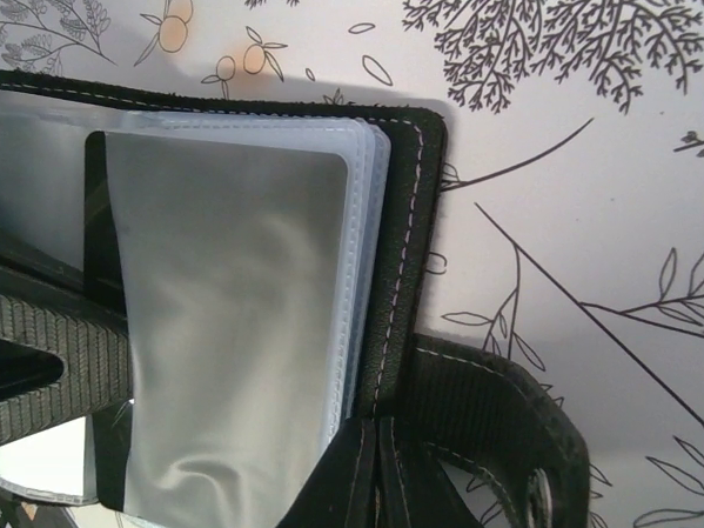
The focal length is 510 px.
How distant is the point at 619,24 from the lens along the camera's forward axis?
7.5 centimetres

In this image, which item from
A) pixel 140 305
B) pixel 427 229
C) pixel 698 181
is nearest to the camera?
pixel 698 181

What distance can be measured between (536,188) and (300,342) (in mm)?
50

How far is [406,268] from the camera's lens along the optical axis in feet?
0.296

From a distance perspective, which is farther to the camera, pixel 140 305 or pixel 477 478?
pixel 140 305

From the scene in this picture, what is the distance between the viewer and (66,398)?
10.7 centimetres

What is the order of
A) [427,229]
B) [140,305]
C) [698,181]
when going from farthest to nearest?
[140,305] → [427,229] → [698,181]

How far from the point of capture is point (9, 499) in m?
0.176

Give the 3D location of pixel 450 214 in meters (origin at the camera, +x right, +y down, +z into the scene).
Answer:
(0.018, -0.009, 0.090)

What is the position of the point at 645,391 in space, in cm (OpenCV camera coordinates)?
(4.5, 1.9, 7.4)

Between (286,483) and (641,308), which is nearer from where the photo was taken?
(641,308)

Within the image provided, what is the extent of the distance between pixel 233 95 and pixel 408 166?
5.2 cm

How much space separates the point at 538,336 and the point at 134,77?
123mm

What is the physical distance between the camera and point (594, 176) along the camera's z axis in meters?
0.078

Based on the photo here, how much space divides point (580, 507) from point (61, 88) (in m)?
0.151

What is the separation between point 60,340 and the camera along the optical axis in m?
0.103

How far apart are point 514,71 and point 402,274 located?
4.0 cm

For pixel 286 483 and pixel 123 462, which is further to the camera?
pixel 123 462

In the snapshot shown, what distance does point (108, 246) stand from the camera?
0.115 m

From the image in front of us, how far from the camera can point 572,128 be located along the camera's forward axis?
0.079 meters

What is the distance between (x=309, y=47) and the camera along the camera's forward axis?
107mm

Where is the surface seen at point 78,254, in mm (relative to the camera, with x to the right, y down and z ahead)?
(-64, -2, 121)

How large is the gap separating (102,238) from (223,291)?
35 millimetres
